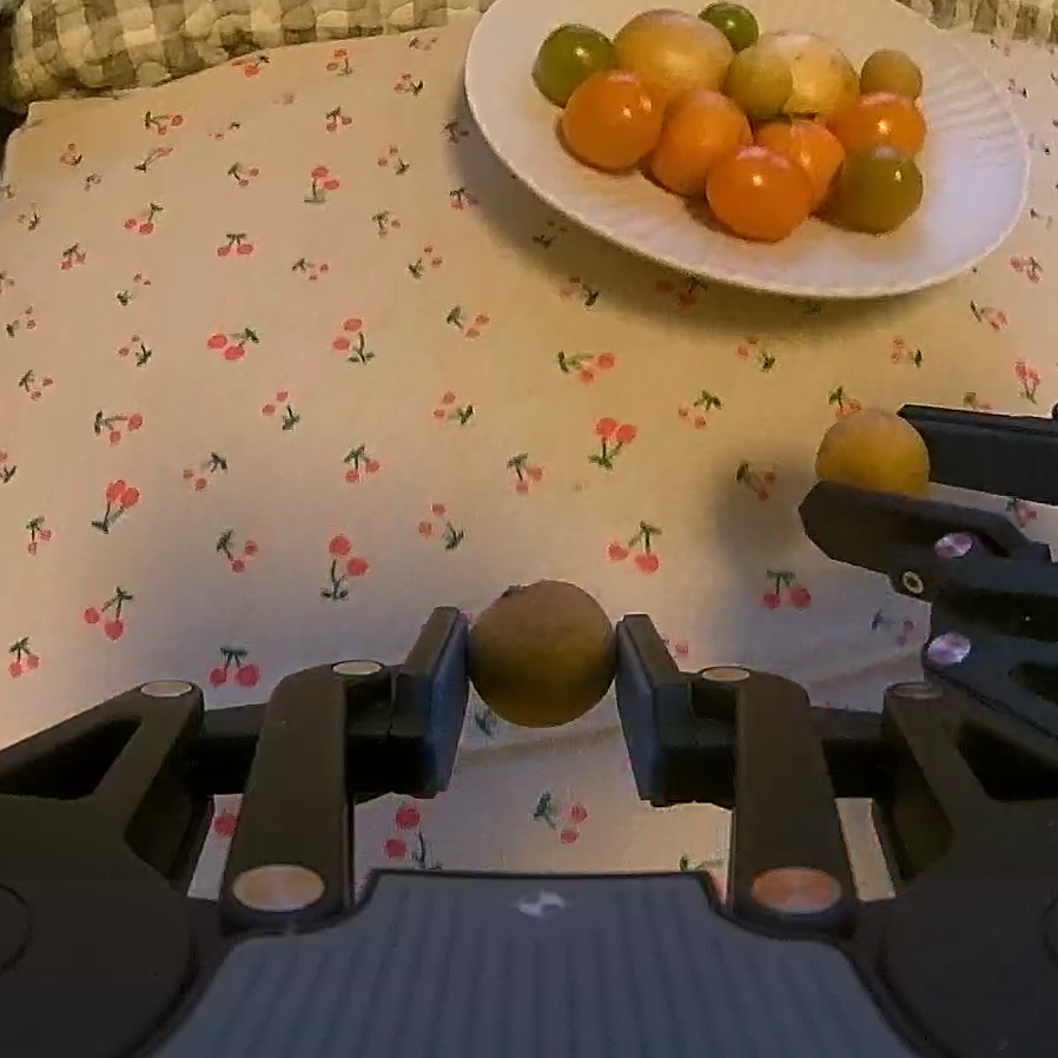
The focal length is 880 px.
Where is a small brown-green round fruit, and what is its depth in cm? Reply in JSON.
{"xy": [542, 654], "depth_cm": 14.4}
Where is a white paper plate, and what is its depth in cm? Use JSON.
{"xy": [974, 159], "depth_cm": 29.3}
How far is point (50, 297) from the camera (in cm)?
29.0
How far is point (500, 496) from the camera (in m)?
0.253
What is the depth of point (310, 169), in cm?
32.5
